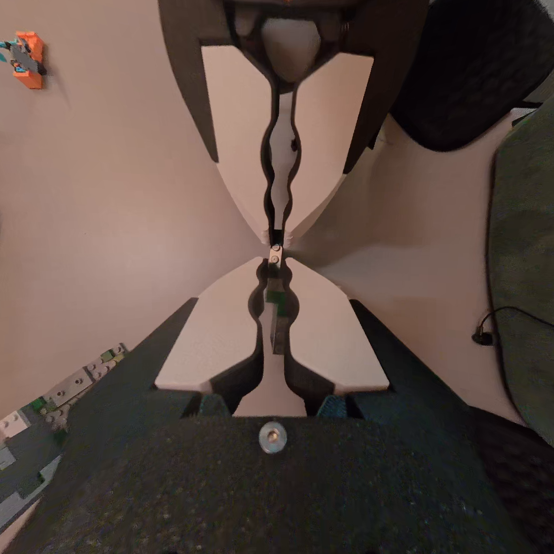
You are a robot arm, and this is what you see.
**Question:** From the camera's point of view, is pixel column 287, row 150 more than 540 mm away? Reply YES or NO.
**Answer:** NO

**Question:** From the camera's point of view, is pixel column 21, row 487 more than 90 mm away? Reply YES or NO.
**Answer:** YES

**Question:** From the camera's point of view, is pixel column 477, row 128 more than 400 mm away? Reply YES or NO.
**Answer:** NO

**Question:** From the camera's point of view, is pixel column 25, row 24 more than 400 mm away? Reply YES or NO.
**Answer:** NO

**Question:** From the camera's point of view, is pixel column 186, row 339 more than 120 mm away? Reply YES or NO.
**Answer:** NO

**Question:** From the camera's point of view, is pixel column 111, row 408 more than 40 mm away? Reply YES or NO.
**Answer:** YES

